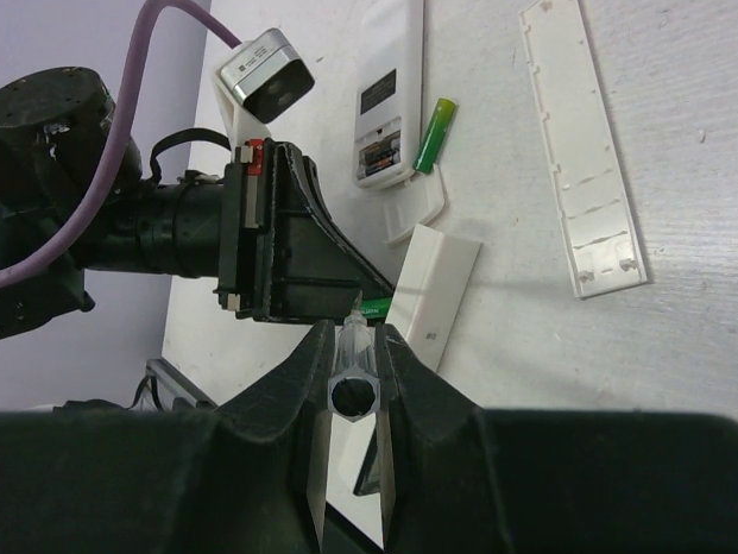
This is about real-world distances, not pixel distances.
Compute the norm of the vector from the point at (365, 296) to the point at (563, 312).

roughly 10.5 cm

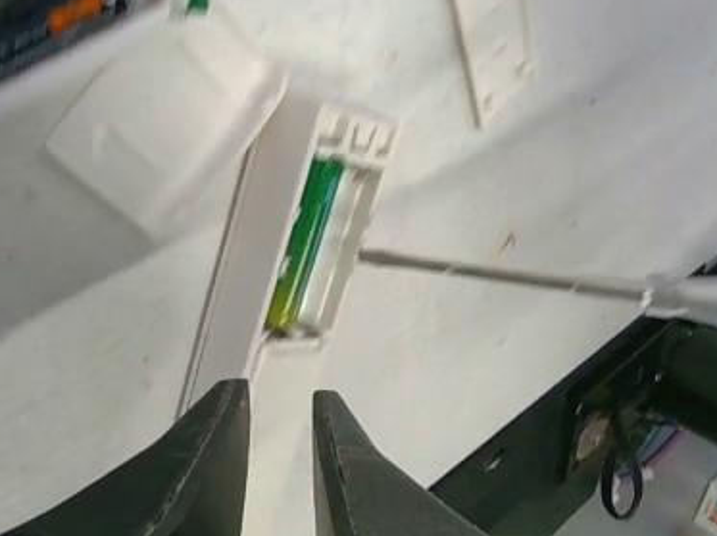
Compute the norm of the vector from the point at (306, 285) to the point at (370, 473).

roughly 10.2 cm

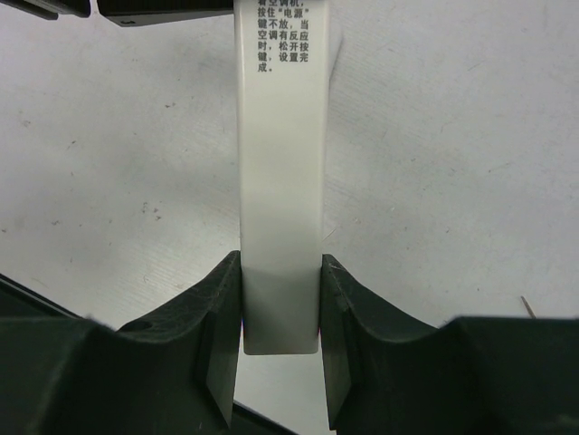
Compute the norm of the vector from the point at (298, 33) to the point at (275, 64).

roughly 1.1 cm

